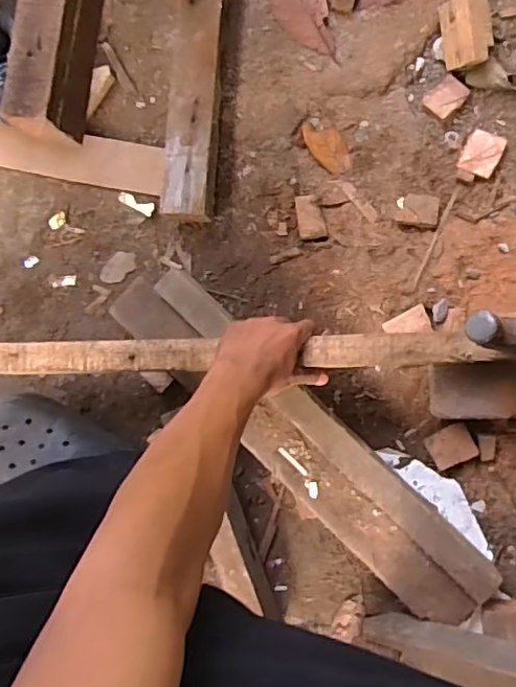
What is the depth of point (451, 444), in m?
0.708
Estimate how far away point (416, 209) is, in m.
0.754
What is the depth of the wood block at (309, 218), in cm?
77.8
